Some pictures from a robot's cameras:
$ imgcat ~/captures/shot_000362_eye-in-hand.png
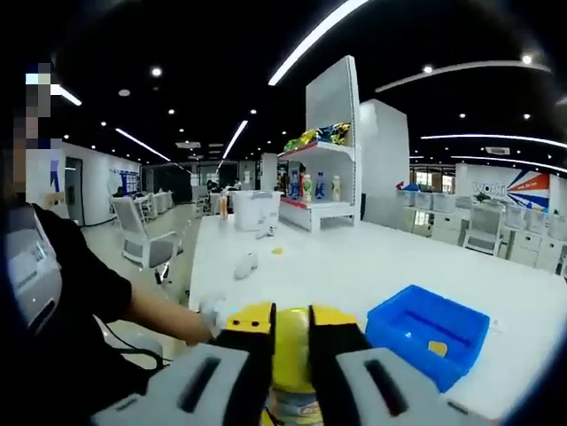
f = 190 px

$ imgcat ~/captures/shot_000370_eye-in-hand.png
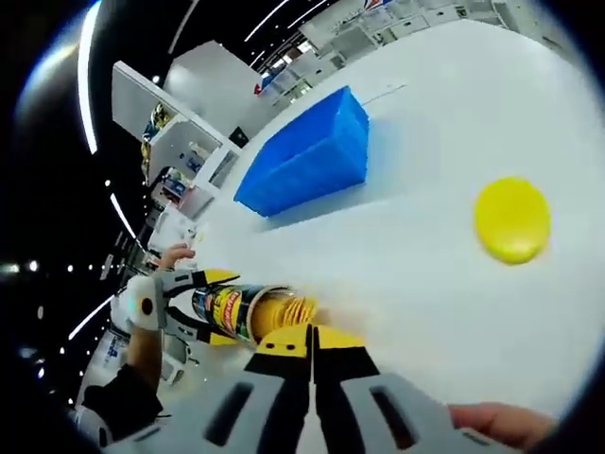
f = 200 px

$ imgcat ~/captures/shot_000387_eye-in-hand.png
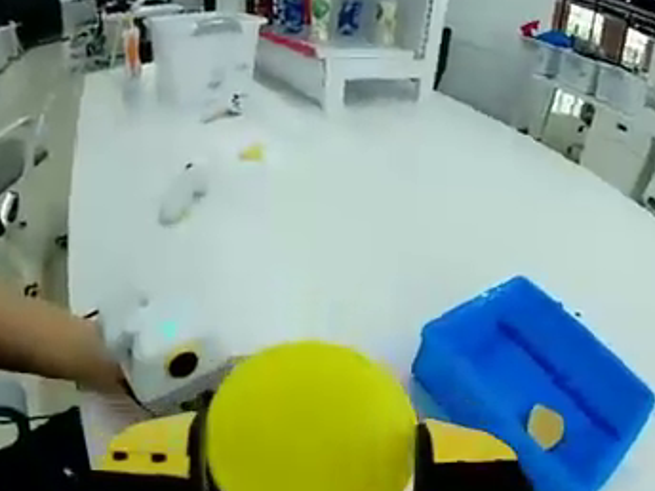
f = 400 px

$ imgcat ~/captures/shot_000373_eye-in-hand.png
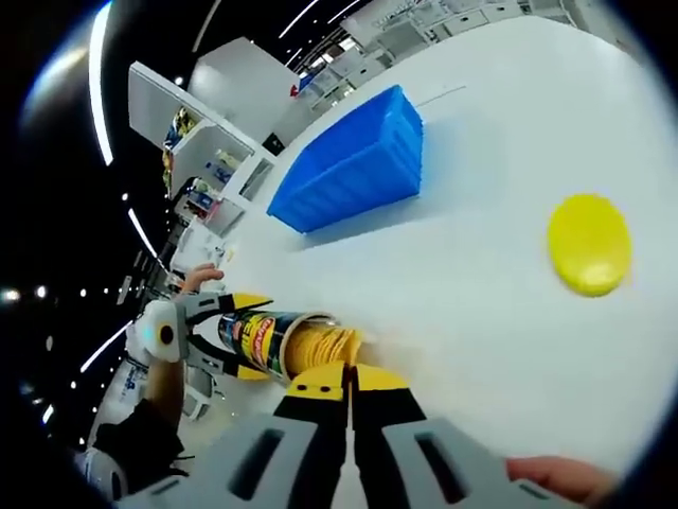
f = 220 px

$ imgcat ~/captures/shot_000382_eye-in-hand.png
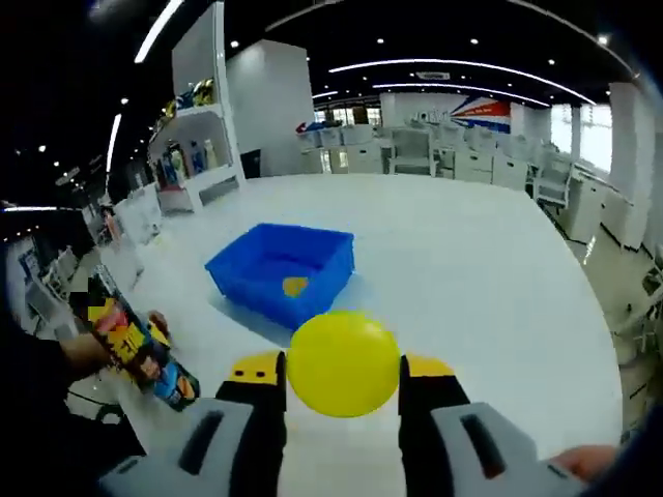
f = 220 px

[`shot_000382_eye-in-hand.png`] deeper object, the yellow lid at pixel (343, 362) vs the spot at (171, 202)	spot at (171, 202)
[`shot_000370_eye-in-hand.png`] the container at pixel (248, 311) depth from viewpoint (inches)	6.0
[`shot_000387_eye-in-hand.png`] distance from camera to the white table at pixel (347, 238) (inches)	23.1
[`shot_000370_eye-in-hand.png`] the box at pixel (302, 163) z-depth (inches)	8.8
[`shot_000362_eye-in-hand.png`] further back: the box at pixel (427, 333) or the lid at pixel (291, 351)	box
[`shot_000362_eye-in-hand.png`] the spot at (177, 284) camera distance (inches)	64.9
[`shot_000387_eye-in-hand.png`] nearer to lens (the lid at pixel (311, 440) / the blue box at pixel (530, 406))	lid
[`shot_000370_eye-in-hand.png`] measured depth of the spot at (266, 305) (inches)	6.2
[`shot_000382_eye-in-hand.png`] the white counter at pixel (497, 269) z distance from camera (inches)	13.5
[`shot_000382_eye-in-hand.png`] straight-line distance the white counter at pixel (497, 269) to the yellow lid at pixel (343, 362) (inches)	15.3
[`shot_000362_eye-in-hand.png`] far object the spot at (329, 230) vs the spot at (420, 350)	spot at (329, 230)
